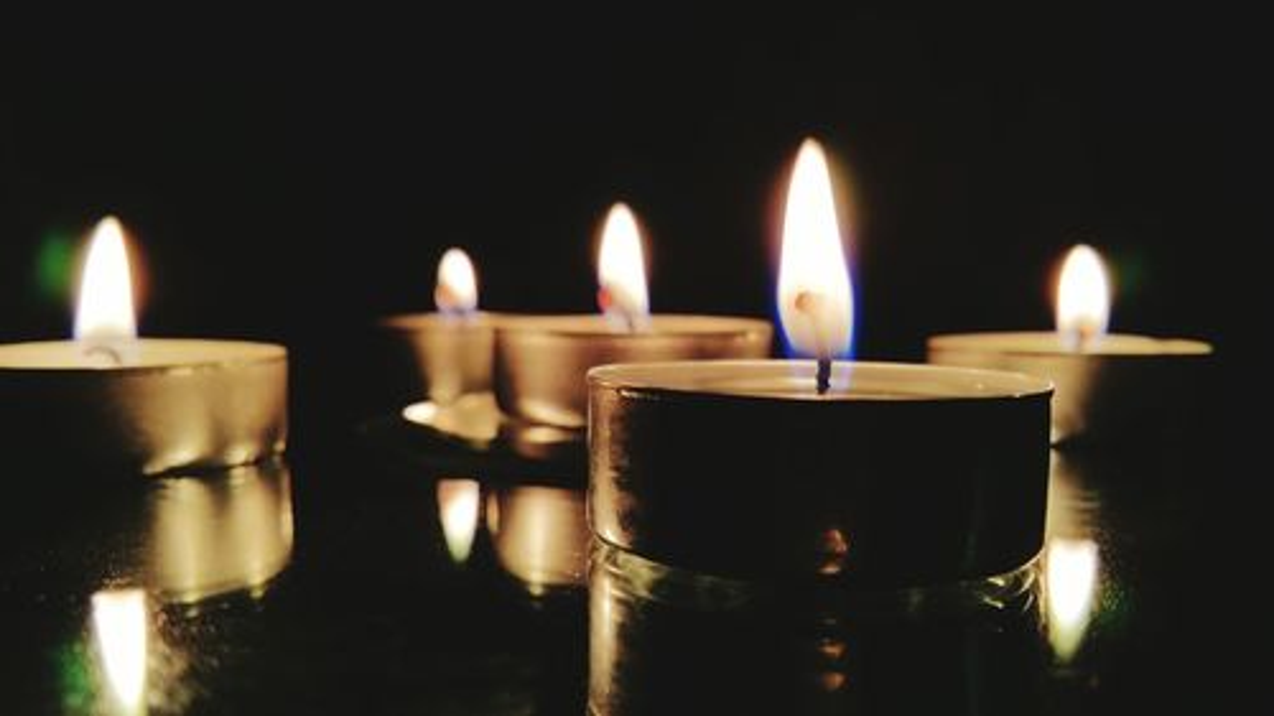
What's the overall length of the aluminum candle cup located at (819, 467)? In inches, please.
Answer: 1.4 in
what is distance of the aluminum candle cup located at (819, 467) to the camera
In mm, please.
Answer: 137 mm
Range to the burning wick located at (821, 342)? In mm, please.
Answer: 156 mm
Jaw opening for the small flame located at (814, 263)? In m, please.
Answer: 0.006 m
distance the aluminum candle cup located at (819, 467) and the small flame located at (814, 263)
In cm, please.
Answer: 3.1 cm
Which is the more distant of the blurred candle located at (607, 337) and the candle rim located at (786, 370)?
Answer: the blurred candle
